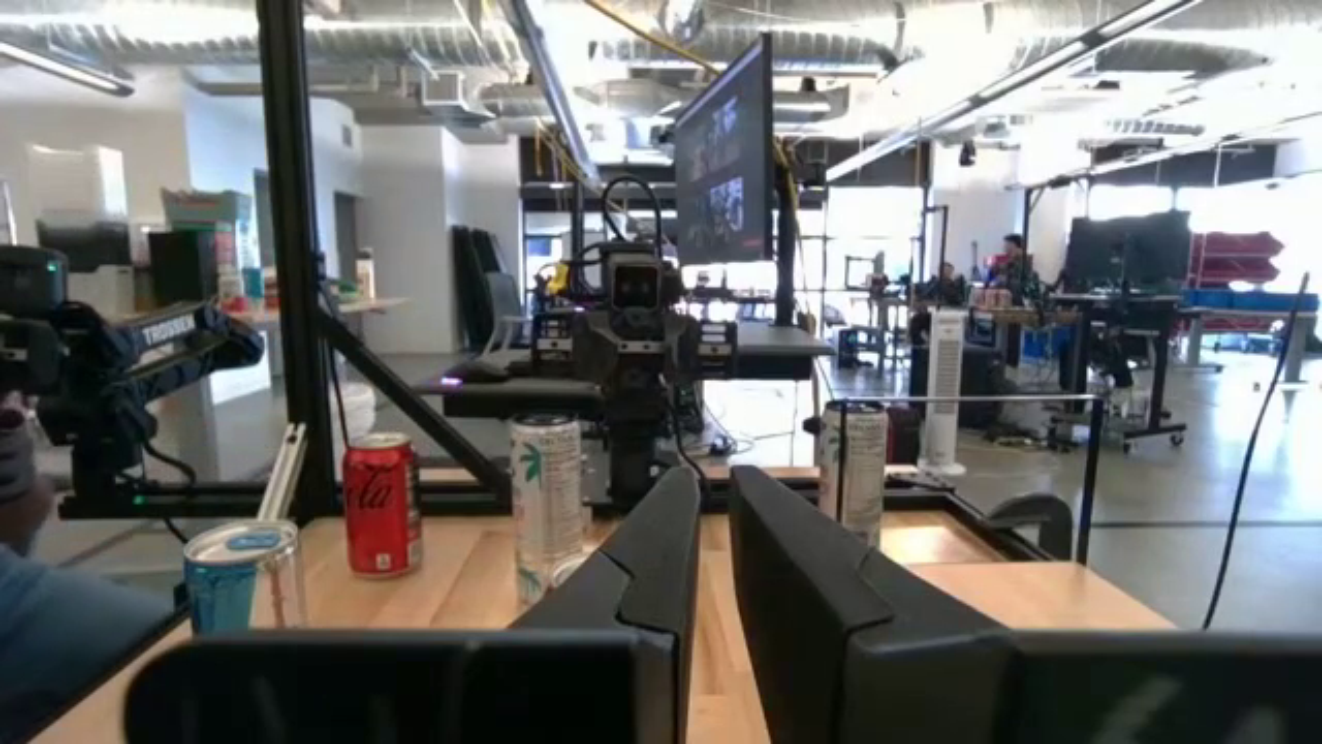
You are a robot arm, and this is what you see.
If something is placed just right of the white can at [852, 486] in the picture, is it on the side of the white can at [852, 486] that faces the canned beverage at [383, 517]?
Answer:
No
If you pull the canned beverage at [383, 517] toward the centre of the photo, on which side of it are you, right or left?
Answer:
Right
